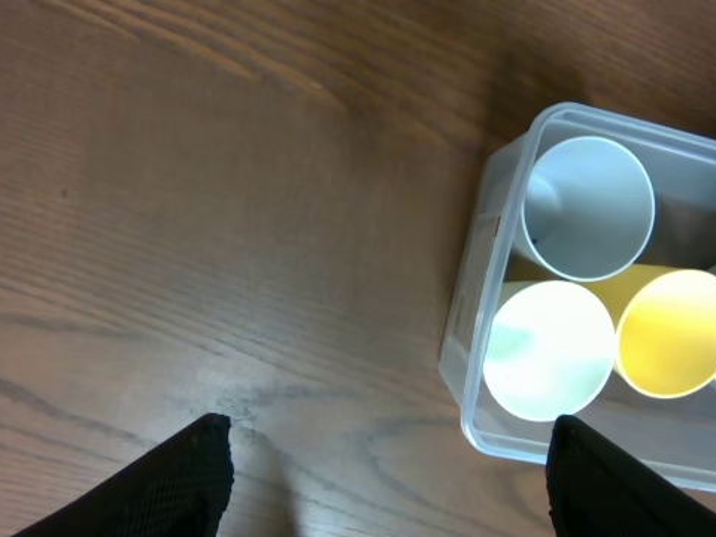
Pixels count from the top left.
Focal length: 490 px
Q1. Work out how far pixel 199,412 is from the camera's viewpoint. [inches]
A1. about 13 in

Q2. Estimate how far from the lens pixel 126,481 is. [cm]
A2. about 7 cm

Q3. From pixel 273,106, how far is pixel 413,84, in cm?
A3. about 9 cm

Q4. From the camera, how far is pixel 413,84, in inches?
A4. about 13 in

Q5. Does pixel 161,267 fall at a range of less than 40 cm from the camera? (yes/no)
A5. yes

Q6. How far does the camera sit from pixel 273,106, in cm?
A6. about 32 cm

